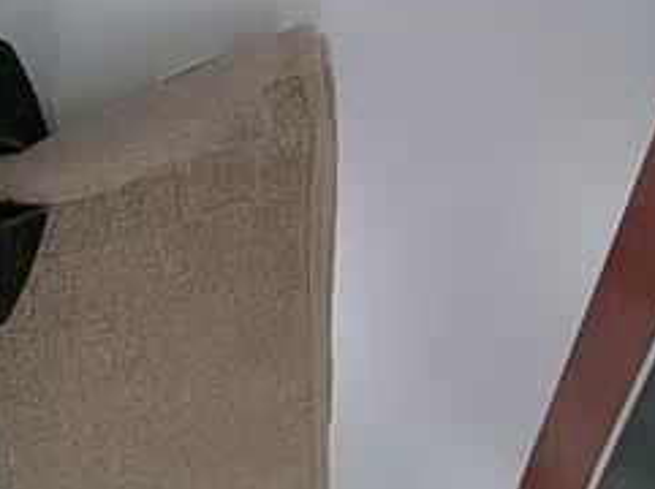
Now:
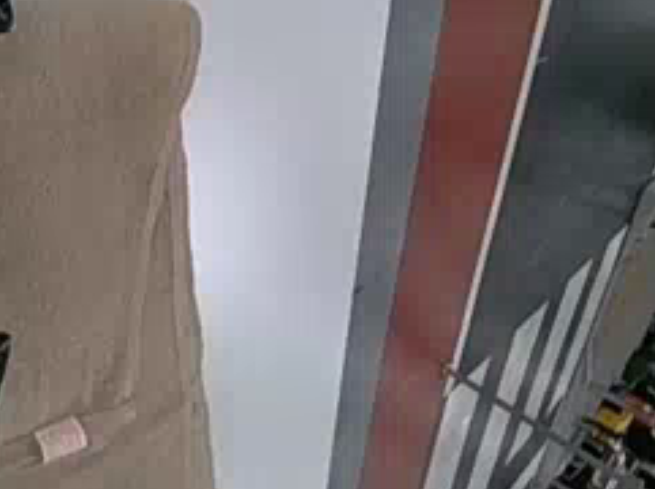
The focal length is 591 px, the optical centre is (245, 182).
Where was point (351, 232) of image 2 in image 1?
[524, 449]
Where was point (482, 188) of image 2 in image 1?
[642, 328]
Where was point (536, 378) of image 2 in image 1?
out of view
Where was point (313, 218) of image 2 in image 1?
[486, 435]
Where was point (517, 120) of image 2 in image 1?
out of view
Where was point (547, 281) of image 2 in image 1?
out of view
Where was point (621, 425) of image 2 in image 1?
out of view
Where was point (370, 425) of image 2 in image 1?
out of view
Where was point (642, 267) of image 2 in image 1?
out of view
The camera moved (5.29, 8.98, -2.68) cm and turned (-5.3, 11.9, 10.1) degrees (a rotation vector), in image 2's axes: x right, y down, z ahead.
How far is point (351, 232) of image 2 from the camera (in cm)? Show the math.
Match in image 1: (524, 449)
Lens distortion: small
Without the rotation = (524, 449) rotated by (5.3, -11.9, -10.1) degrees = (412, 332)
Disparity in y = 332 - 232 = 100 px
Pixels from centre = 332 - 182 = 150 px
Depth = (focal length * move down - pixels from centre * move ahead) / disparity = (591 * 8.98 - 150 * (-2.68)) / 100 = (5307.18 - (-402)) / 100 = 5709.18 / 100 = 57.1 cm
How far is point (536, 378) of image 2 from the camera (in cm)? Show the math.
Match in image 1: out of view, so can't triangulate
Depth: about 528.3 cm
